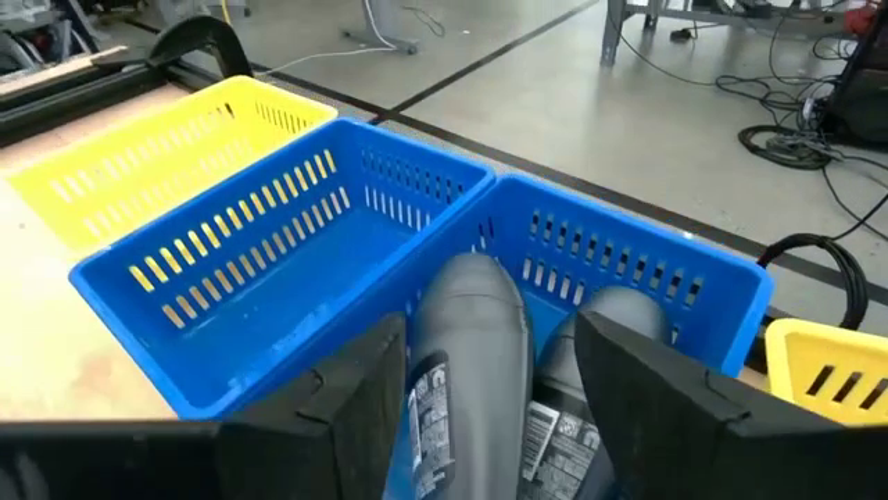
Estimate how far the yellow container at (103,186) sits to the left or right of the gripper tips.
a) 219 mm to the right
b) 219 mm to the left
b) 219 mm to the left
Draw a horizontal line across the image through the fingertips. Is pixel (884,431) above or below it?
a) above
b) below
b) below
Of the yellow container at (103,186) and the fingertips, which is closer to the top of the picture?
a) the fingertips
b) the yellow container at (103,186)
b) the yellow container at (103,186)
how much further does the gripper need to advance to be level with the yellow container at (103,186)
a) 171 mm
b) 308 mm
a) 171 mm
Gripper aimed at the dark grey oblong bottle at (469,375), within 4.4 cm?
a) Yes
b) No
a) Yes
